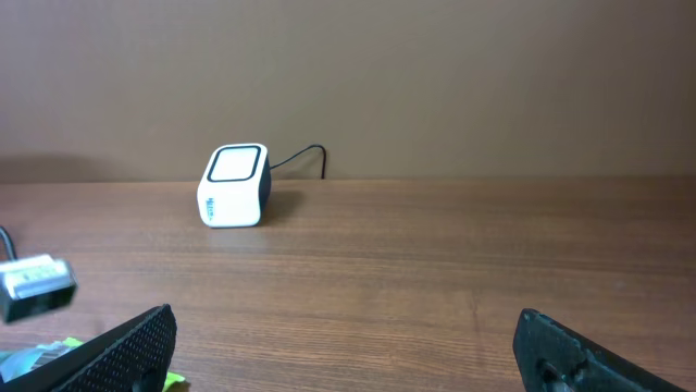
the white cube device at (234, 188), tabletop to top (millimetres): 85
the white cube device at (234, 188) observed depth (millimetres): 487
